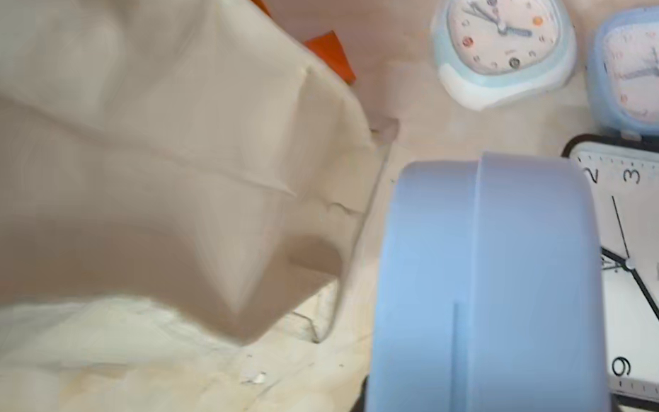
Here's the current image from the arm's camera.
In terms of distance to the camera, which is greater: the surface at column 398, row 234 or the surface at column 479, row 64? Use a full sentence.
Depth comparison of the surface at column 398, row 234 and the surface at column 479, row 64: the farther is the surface at column 479, row 64.
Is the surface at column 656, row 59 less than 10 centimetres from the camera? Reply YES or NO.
NO
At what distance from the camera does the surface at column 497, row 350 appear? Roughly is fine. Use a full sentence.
The camera depth at the surface at column 497, row 350 is 7 centimetres.
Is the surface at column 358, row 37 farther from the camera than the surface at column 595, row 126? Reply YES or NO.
YES
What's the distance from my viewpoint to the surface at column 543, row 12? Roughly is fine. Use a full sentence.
The surface at column 543, row 12 is at a depth of 31 centimetres.
